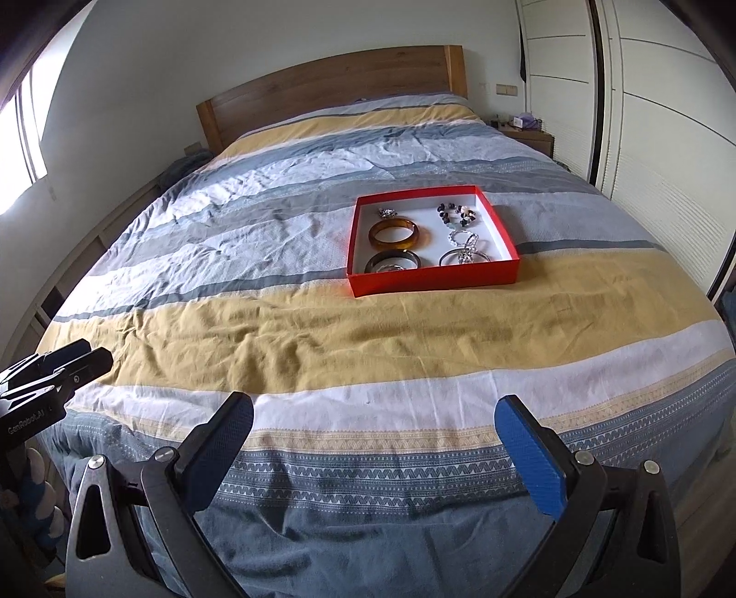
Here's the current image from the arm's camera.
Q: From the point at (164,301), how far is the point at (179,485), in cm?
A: 49.8
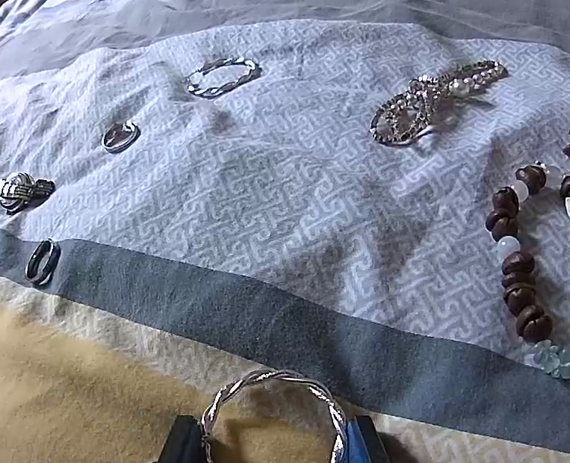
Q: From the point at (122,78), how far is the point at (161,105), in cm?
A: 6.3
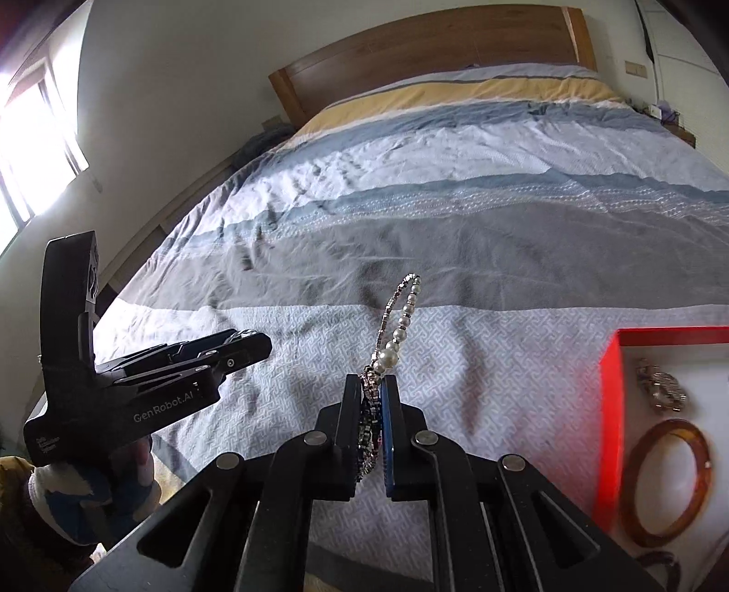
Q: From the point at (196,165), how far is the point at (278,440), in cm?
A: 183.8
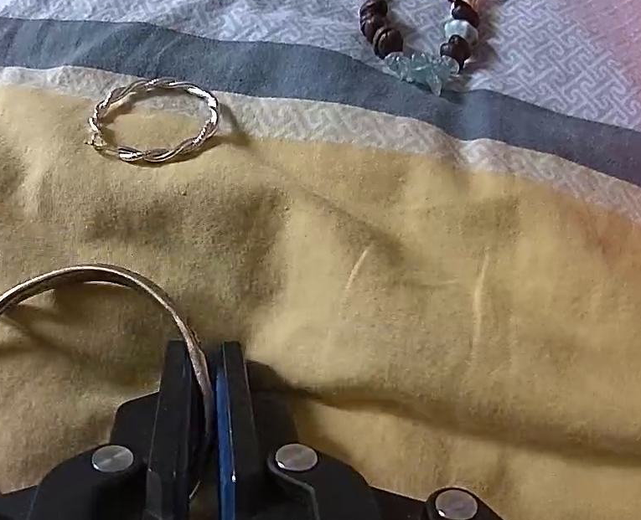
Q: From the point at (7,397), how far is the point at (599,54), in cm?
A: 21.9
